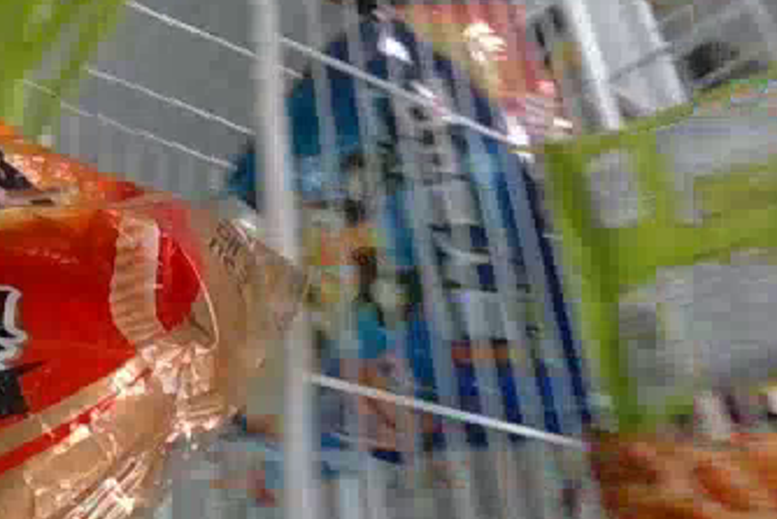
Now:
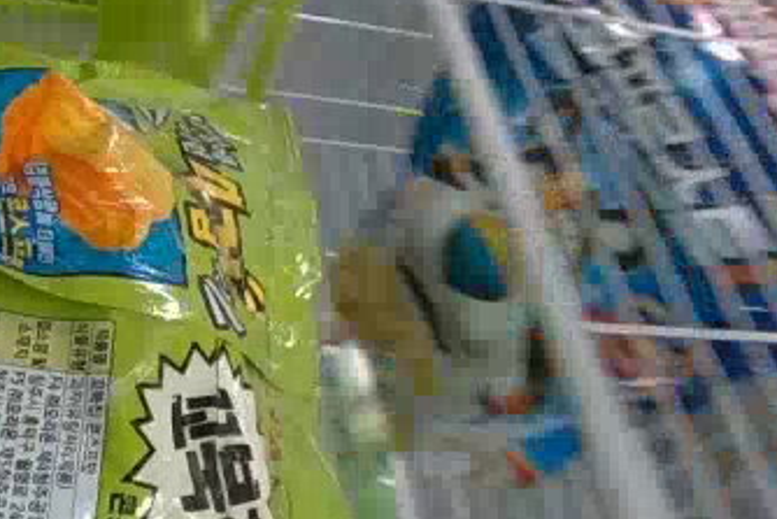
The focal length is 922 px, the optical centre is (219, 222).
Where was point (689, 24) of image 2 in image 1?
[491, 120]
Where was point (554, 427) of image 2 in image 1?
hidden
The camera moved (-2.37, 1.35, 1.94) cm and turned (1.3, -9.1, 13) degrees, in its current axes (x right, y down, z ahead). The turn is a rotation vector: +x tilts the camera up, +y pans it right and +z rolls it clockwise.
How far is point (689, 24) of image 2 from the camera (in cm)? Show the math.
Same point in image 1: (491, 120)
Lens distortion: small
Corrected for the turn = (491, 120) rotated by (-1.3, 9.1, -13) degrees = (627, 56)
Shift in x = 627 − 689 = -62 px
Pixels from centre = 627 − 219 = 408 px
Depth = (focal length × move right − pixels from centre × move ahead) / shift = (922 × (-2.37) − 408 × 1.94) / (-62) = (-2185.14 − 791.52) / (-62) = -2976.66 / (-62) = 48.0 cm
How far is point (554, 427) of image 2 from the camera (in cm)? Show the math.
Same point in image 1: hidden, so can't triangulate
Estimated depth ≈ 49.2 cm
